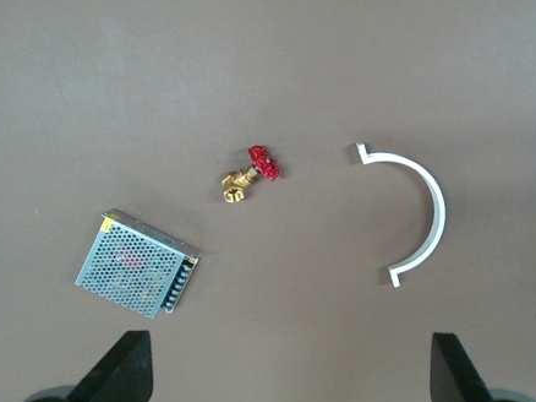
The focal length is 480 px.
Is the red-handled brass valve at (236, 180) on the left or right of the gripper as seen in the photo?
left

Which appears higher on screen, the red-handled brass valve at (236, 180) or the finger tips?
the red-handled brass valve at (236, 180)

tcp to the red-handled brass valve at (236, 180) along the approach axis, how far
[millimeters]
about 436 millimeters

